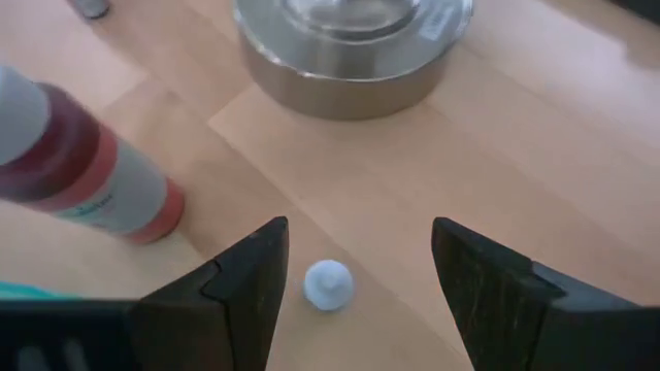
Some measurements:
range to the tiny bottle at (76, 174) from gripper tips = 88 millimetres
